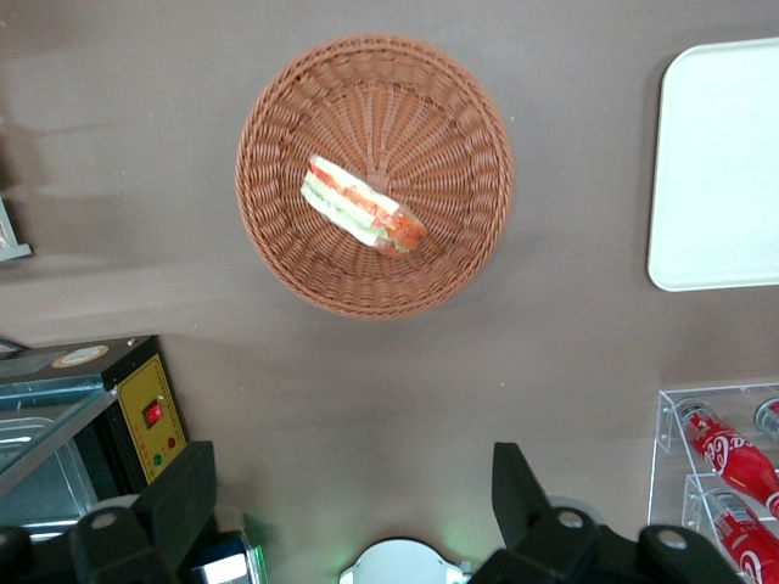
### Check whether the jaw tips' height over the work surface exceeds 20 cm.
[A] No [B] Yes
[B] Yes

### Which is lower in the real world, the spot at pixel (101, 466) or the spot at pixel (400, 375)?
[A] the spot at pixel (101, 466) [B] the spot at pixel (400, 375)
[B] the spot at pixel (400, 375)

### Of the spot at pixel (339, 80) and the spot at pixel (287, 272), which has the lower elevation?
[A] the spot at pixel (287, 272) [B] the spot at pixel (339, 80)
[B] the spot at pixel (339, 80)

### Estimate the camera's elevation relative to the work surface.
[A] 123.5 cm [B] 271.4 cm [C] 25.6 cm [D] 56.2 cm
[D] 56.2 cm

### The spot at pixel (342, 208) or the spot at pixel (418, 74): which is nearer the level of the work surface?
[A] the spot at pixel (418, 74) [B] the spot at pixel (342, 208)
[A] the spot at pixel (418, 74)

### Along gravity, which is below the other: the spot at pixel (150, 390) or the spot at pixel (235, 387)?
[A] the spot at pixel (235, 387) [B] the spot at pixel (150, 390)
[A] the spot at pixel (235, 387)

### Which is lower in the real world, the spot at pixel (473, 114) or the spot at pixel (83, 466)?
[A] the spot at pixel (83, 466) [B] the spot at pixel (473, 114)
[B] the spot at pixel (473, 114)

